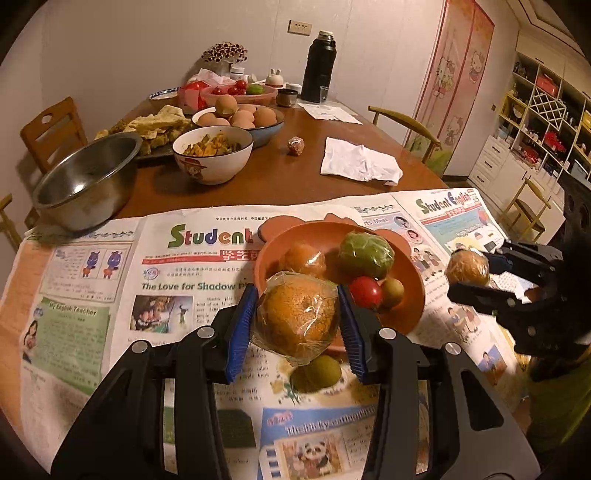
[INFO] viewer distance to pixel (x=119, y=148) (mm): 259
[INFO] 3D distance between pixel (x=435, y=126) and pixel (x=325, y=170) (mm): 1878
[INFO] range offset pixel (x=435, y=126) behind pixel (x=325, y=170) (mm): 1185
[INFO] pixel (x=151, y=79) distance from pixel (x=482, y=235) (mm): 1302
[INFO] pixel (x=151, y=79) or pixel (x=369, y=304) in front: pixel (x=369, y=304)
